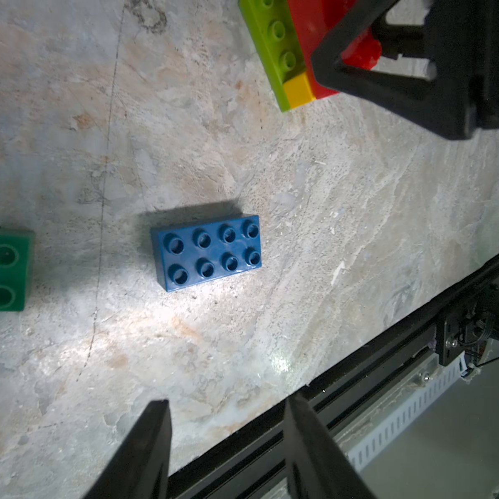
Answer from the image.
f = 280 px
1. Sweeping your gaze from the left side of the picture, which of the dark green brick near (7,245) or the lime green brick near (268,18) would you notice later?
the lime green brick
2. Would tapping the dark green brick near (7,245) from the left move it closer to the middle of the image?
yes
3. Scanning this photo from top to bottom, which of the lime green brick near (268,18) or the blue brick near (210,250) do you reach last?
the blue brick
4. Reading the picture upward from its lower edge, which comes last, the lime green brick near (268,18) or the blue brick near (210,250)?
the lime green brick
